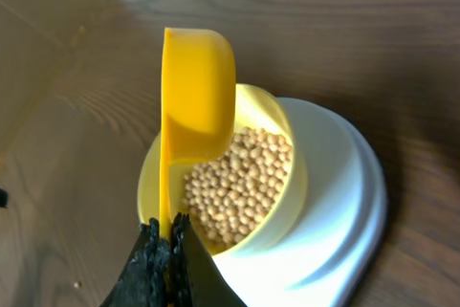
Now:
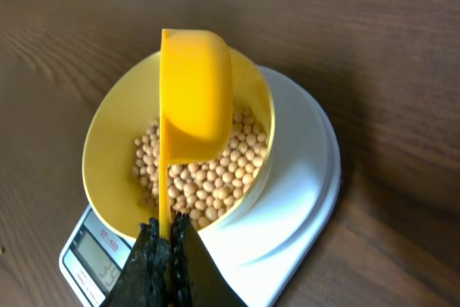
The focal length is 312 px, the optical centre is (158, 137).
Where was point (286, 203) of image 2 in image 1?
[325, 224]
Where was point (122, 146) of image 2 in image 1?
[173, 181]
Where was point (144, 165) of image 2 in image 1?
[193, 197]
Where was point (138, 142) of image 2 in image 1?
[187, 177]
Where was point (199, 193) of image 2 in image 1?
[242, 218]
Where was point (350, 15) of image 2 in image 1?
[383, 40]
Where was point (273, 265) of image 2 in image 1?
[320, 289]
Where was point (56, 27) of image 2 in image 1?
[120, 85]
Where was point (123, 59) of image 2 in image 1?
hidden
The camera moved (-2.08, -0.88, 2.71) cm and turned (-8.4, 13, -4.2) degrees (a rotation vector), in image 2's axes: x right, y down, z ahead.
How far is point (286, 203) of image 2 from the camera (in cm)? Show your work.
Same point in image 1: (325, 224)
Lens distortion: small
Corrected for the turn = (325, 224) rotated by (8.4, -13, 4.2) degrees = (235, 179)
Shift in x = 235 - 286 = -51 px
Pixels from centre = 235 - 158 = 77 px
Depth = (focal length · move right - pixels from centre · move ahead) / shift = (312 · (-2.08) - 77 · 2.71) / (-51) = (-648.96 - 208.67) / (-51) = -857.63 / (-51) = 16.8 cm
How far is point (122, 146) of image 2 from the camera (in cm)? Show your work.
Same point in image 1: (173, 181)
Lens distortion: small
Corrected for the turn = (173, 181) rotated by (8.4, -13, 4.2) degrees = (100, 134)
Shift in x = 100 - 122 = -22 px
Pixels from centre = 100 - 158 = -58 px
Depth = (focal length · move right - pixels from centre · move ahead) / shift = (312 · (-2.08) - (-58) · 2.71) / (-22) = (-648.96 - (-157.18)) / (-22) = -491.78 / (-22) = 22.4 cm
